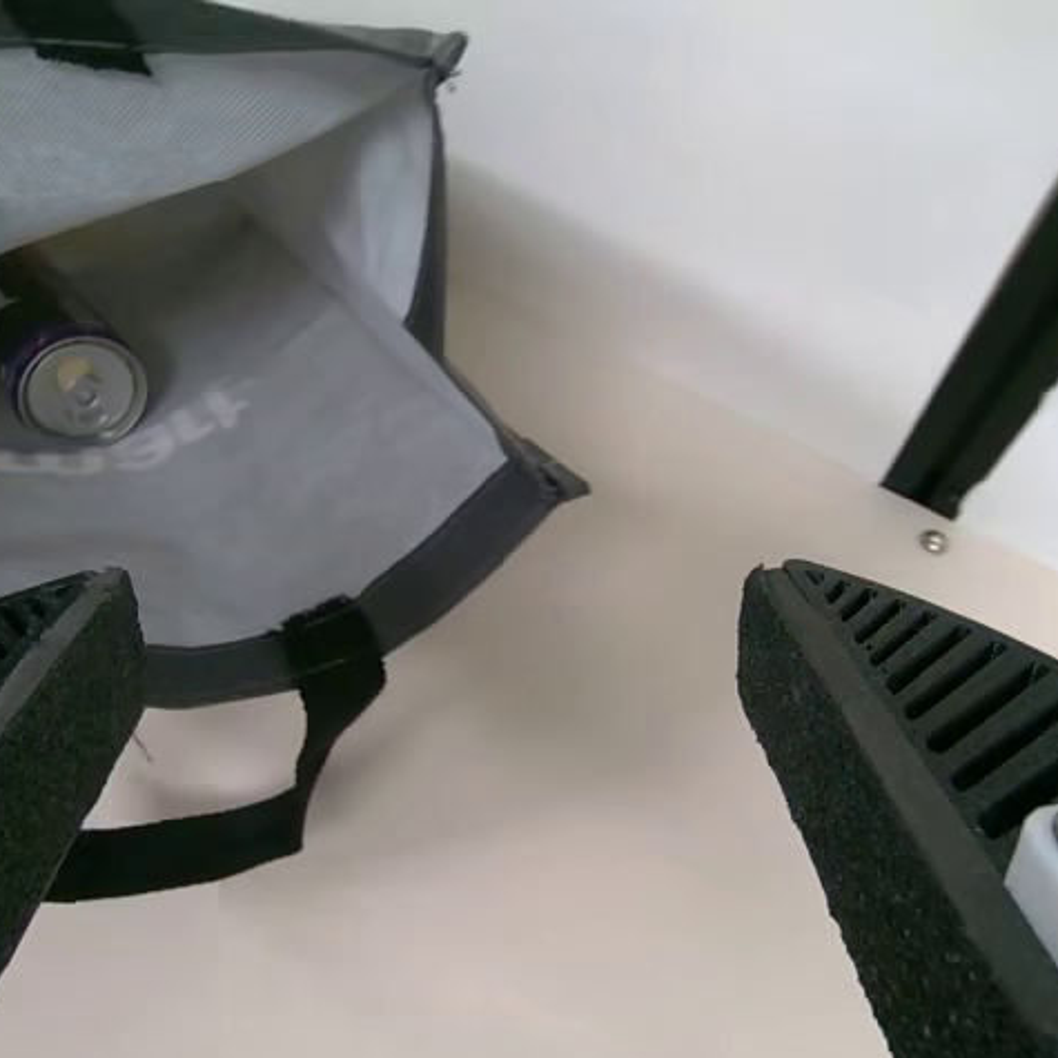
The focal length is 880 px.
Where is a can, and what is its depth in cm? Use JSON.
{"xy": [74, 384], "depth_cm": 38.7}
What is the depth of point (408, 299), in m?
0.245
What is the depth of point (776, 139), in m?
0.369
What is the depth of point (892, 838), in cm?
7.2
